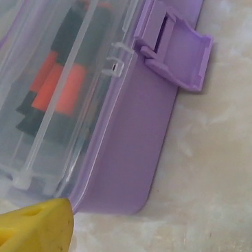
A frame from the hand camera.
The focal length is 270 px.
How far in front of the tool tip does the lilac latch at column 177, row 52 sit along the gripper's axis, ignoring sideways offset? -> 13.3 cm
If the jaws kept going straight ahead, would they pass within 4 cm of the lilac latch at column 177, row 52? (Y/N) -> Y
